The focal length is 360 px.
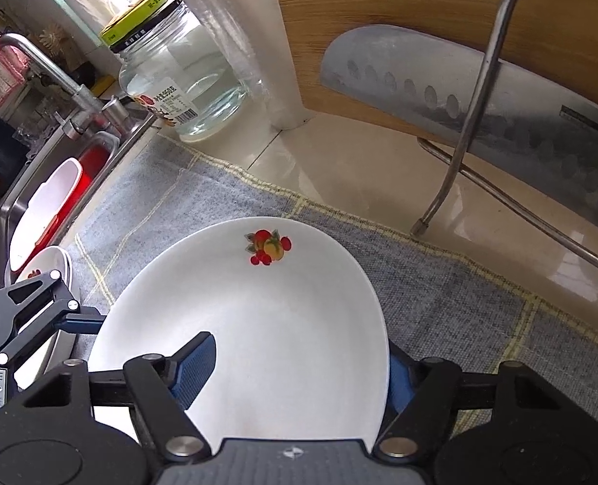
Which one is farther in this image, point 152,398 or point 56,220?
point 56,220

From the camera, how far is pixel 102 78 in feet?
2.575

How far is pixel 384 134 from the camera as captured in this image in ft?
0.798

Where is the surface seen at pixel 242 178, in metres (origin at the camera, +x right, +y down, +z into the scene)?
(-0.044, -0.050, 0.279)

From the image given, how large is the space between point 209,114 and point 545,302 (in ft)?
1.051

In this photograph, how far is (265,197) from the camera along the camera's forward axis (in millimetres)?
255

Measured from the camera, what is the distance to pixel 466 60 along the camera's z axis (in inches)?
4.12

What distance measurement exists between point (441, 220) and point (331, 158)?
0.098 meters

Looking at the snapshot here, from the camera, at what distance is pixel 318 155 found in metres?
0.261

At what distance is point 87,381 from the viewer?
7.5 cm

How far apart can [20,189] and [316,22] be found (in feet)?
3.319

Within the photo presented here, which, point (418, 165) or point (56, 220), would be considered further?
point (56, 220)

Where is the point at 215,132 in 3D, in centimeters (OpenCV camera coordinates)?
(-8.4, -11.1, 34.8)

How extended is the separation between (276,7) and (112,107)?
12.89 inches

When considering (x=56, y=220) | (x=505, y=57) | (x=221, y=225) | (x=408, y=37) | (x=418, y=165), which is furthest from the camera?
(x=56, y=220)

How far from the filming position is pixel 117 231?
1.100 feet

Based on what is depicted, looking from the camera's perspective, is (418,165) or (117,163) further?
(117,163)

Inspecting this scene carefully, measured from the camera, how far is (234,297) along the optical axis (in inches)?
7.34

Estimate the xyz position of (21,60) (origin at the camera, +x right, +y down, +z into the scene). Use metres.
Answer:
(-0.495, -0.338, 0.447)

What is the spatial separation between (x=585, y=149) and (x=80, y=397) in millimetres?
159

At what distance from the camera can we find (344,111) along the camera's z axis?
18.1 cm

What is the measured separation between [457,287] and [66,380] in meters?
0.164

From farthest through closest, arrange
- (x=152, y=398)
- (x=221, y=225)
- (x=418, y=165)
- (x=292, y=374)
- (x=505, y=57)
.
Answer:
(x=418, y=165) → (x=221, y=225) → (x=292, y=374) → (x=505, y=57) → (x=152, y=398)
